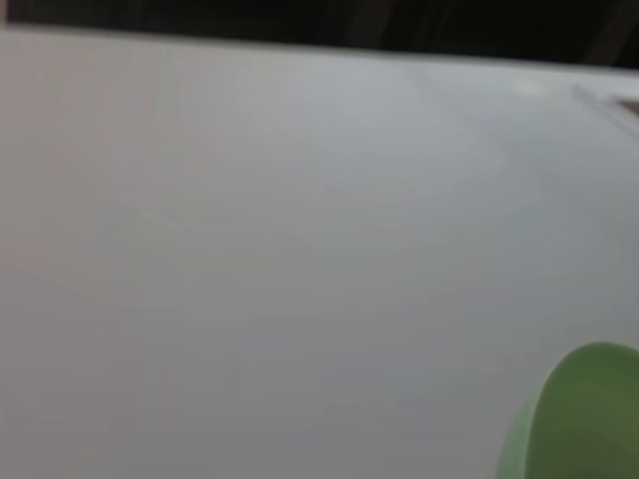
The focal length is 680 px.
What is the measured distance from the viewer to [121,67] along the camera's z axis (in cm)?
60.7

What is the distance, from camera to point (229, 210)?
475 mm

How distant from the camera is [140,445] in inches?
12.35

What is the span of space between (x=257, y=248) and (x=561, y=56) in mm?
1879

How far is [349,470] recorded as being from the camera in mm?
330

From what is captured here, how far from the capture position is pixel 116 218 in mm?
439

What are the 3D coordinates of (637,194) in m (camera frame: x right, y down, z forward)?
(0.296, -0.042, 0.644)

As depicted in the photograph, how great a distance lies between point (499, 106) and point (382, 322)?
0.406 meters

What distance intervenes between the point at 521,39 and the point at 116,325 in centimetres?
187.4

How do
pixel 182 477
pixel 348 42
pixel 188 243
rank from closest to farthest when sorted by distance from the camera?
1. pixel 182 477
2. pixel 188 243
3. pixel 348 42

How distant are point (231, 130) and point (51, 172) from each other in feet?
0.511

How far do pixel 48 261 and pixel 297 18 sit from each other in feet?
4.770

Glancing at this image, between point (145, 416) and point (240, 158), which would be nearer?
point (145, 416)

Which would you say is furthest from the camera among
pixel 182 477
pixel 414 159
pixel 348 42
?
pixel 348 42

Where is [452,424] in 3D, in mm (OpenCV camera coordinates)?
(72, 100, 370)

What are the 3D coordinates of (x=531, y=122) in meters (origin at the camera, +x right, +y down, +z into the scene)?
(0.223, -0.122, 0.724)

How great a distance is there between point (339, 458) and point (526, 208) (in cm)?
32.0

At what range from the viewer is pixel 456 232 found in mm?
520

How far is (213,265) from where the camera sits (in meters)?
0.425

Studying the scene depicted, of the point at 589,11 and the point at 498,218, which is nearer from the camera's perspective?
the point at 498,218

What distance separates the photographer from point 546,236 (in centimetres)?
54.6

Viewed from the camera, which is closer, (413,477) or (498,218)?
(413,477)

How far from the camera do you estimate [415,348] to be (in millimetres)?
409
